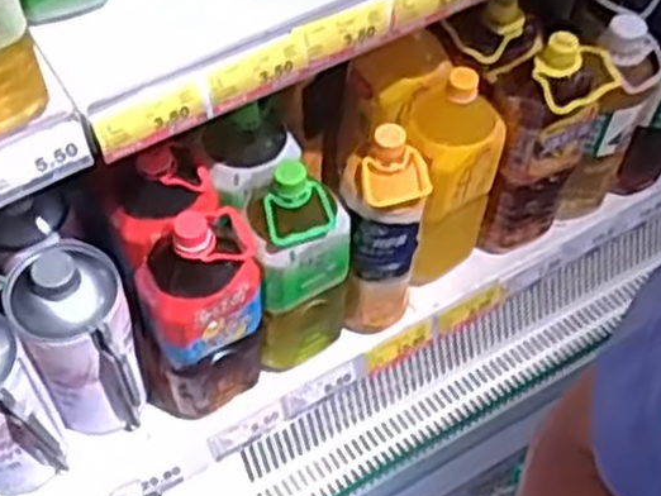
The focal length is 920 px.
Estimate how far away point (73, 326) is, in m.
0.883
